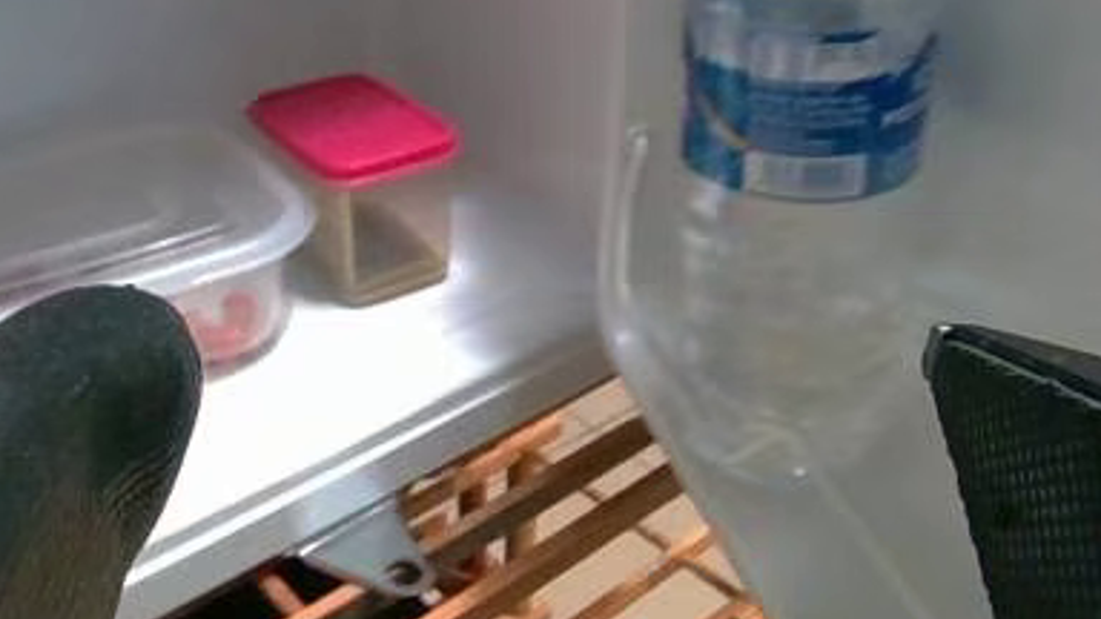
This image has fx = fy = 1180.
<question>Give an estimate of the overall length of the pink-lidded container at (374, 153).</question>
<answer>approximately 102 mm</answer>
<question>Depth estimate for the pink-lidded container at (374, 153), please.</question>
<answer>approximately 474 mm</answer>
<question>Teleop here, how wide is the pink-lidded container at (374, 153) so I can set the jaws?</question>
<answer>approximately 63 mm</answer>
